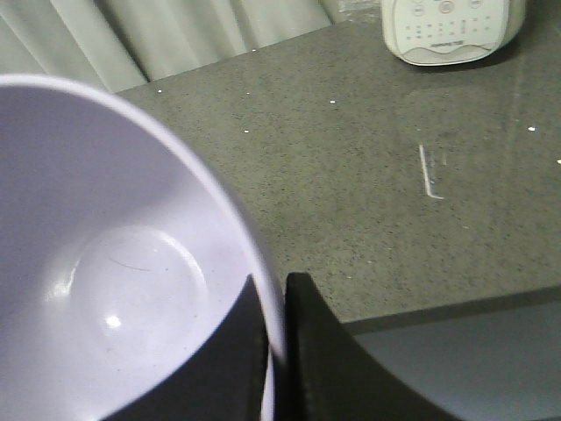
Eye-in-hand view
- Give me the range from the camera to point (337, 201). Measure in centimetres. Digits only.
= 55.0
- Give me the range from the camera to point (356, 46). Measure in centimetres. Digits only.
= 75.6
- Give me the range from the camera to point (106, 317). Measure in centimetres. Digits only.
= 15.8
